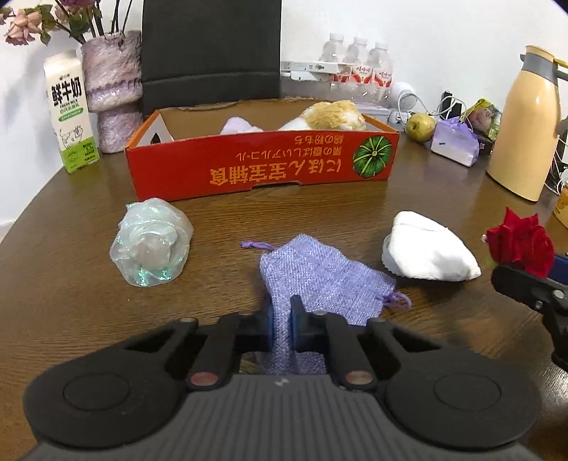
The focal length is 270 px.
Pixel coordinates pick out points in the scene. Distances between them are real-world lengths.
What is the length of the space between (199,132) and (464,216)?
45.4 cm

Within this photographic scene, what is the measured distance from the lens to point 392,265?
186mm

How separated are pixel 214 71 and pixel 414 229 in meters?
0.42

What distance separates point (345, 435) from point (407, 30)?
2.669ft

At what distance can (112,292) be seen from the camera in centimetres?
17.7

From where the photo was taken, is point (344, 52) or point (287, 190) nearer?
point (287, 190)

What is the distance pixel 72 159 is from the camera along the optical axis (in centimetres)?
36.3

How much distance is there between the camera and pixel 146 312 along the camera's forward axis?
0.17 metres

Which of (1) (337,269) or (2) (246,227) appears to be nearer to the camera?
(1) (337,269)

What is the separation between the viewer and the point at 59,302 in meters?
0.16

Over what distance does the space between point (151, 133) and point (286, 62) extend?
296mm

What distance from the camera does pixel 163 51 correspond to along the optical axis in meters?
0.35

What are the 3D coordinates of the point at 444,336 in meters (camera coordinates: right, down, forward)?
(0.117, 0.072, 0.154)

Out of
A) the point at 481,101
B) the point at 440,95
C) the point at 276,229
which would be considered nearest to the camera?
the point at 276,229

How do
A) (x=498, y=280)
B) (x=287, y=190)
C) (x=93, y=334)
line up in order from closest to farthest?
(x=498, y=280) < (x=93, y=334) < (x=287, y=190)

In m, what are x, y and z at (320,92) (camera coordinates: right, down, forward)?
(0.079, -0.294, 0.481)

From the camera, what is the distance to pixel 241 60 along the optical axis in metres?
0.40

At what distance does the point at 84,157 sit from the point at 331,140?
443 mm

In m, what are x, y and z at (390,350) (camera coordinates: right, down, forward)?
(0.033, 0.034, 0.069)

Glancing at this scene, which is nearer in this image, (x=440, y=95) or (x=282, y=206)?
(x=282, y=206)

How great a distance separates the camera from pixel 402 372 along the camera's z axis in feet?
0.19

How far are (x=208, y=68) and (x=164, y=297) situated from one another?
0.41 meters

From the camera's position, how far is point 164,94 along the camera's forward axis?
0.40 m
